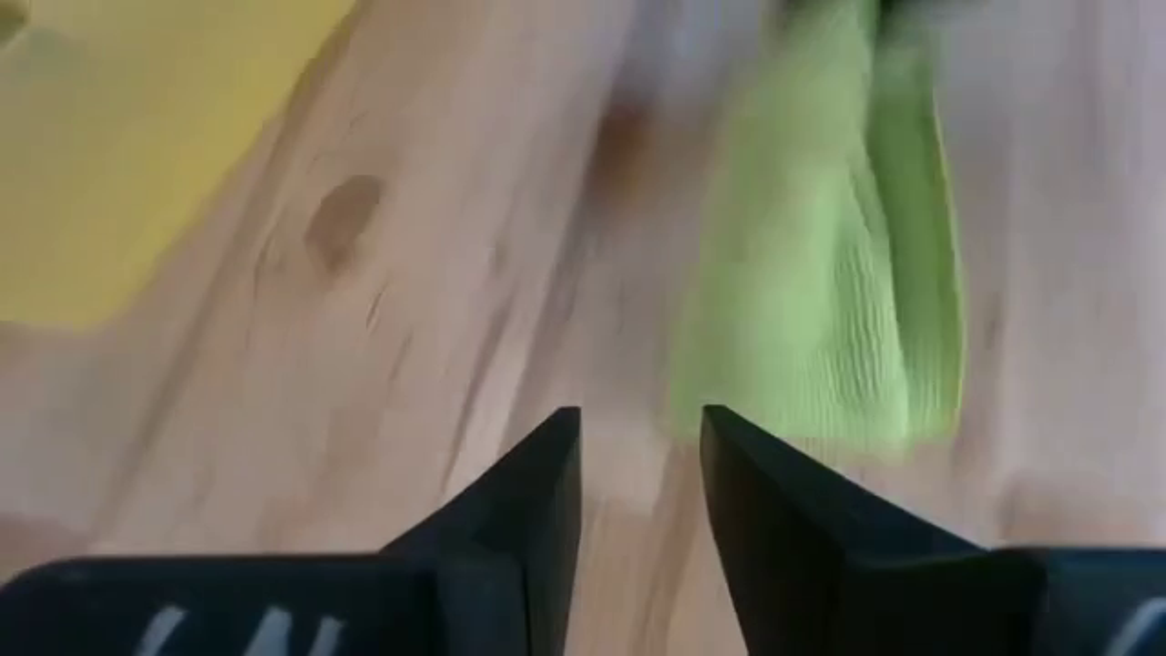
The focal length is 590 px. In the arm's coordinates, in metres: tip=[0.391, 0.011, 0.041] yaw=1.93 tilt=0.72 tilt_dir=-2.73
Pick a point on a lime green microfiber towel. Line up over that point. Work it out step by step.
Lime green microfiber towel: at (820, 345)
Spot straight below the gripper: (640, 466)
Error right in the picture ≈ 0.051 m
Error up in the picture ≈ 0.032 m
Picture right, in the arm's axes = (cos(yaw), sin(yaw)) = (cos(1.93), sin(1.93)) = (-0.352, 0.936)
Picture up, in the arm's axes = (-sin(yaw), cos(yaw)) = (-0.936, -0.352)
Move = error right × picture right + error up × picture up = 0.051 × (-0.352, 0.936) + 0.032 × (-0.936, -0.352) = (-0.048, 0.036) m
Goal = tip + move = (0.391, 0.011) + (-0.048, 0.036) = (0.343, 0.047) m
Distance to move = √((-0.048)² + 0.036²) = 0.060 m
Already lined up (within 0.02 m)? 0.060 ≥ 0.02, so no
